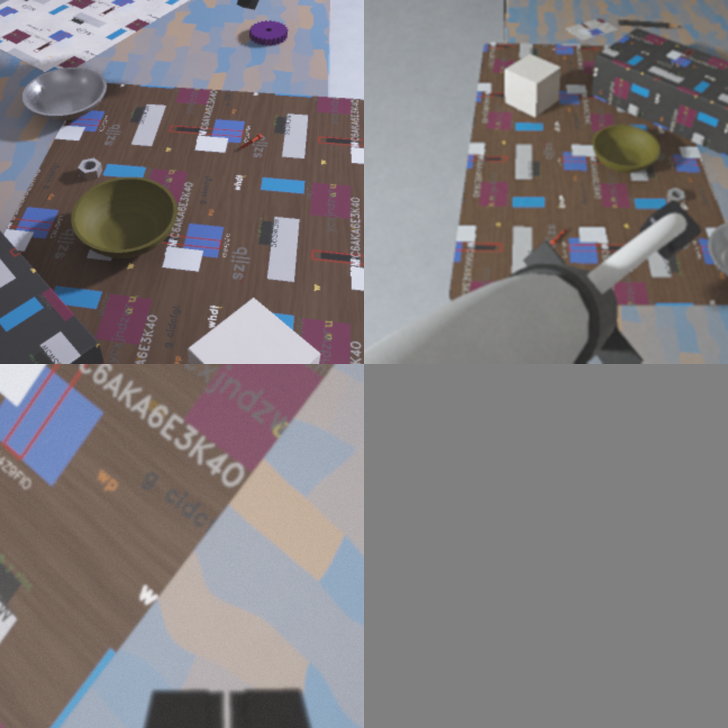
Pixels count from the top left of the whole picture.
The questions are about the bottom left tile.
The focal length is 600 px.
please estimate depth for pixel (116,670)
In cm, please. 19.3
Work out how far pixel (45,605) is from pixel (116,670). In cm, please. 3.3
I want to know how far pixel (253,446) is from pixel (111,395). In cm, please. 5.2
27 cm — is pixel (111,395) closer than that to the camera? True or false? true
